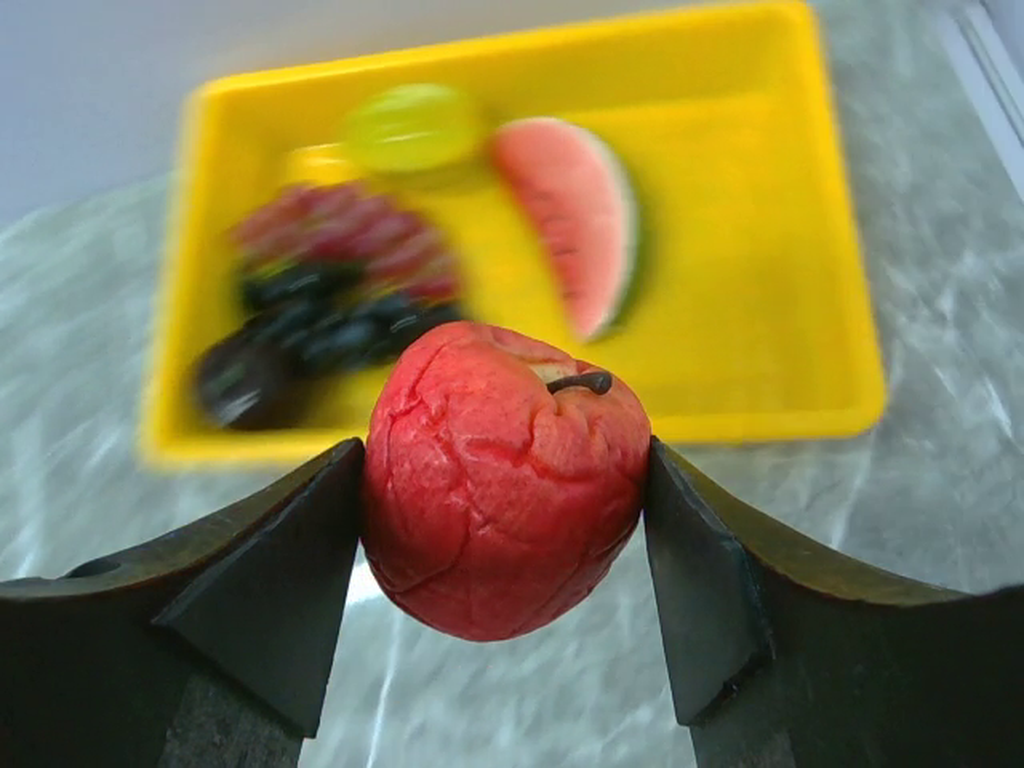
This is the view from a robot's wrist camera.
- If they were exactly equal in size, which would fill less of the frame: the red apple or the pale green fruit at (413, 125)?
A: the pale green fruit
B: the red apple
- A: the pale green fruit
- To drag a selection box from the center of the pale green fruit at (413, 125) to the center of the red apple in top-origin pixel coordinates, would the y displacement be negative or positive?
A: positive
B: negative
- A: positive
